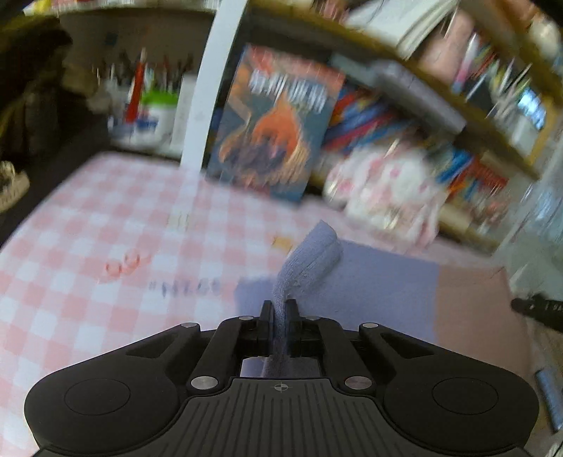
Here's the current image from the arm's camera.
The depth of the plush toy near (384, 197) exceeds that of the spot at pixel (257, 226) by seven centimetres.
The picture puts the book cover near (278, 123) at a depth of thirty-eight centimetres.
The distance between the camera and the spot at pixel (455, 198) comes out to sixty-one centimetres.
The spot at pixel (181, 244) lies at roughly twenty-nine centimetres from the camera.
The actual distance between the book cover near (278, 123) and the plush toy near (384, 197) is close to twenty-two centimetres.
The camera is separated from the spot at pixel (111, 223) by twenty-seven centimetres.
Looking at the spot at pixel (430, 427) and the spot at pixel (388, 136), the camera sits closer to the spot at pixel (430, 427).
